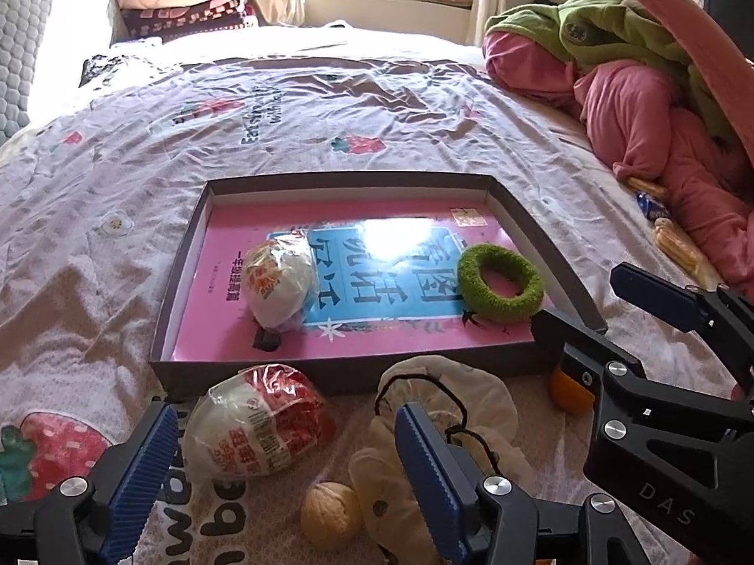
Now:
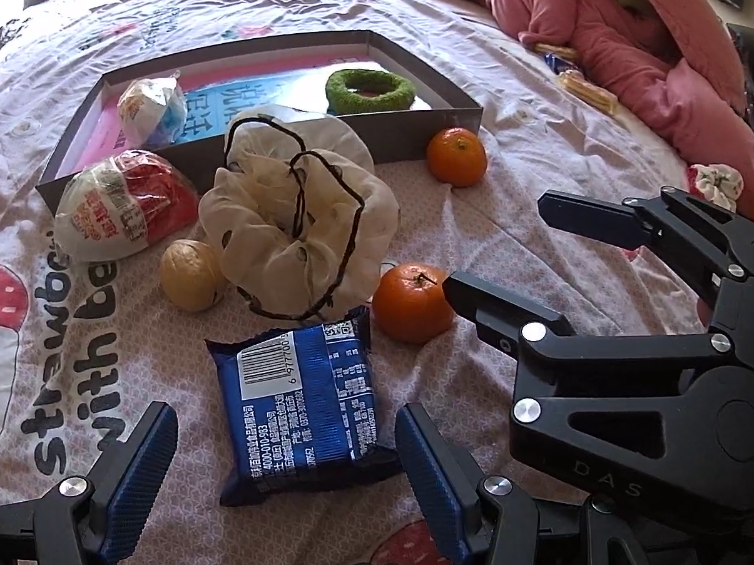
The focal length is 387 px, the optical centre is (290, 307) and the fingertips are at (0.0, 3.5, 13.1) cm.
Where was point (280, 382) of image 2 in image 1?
out of view
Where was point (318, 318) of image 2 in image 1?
out of view
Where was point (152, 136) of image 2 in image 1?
[286, 323]
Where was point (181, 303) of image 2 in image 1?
[318, 542]
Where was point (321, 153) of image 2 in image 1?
[482, 435]
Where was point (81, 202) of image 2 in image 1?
[224, 438]
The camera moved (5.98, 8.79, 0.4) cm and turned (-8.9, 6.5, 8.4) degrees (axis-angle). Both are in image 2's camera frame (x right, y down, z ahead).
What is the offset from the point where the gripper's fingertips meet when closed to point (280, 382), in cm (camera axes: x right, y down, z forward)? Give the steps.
In image 1: out of view, so can't triangulate
Estimated depth ≈ 13.3 cm
Right of the camera = (x − centre x) × depth / focal length = (280 − 290) × 13.3 / 387 = -0.3 cm
Down from the camera = (y − centre y) × depth / focal length = (382 − 307) × 13.3 / 387 = 2.6 cm
Offset = (right, down, depth) − fingertips = (-0.3, 2.6, 13.3) − (0.0, 3.5, 13.1) = (-0.3, -0.9, 0.2) cm
Between the fingers? yes
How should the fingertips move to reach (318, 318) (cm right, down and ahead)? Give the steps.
In image 1: out of view, so can't triangulate
Estimated depth ≈ 14.9 cm
Right of the camera = (x − centre x) × depth / focal length = (318 − 290) × 14.9 / 387 = 1.1 cm
Down from the camera = (y − centre y) × depth / focal length = (318 − 307) × 14.9 / 387 = 0.4 cm
Offset = (right, down, depth) − fingertips = (1.1, 0.4, 14.9) − (0.0, 3.5, 13.1) = (1.1, -3.1, 1.8) cm
Between the fingers? no
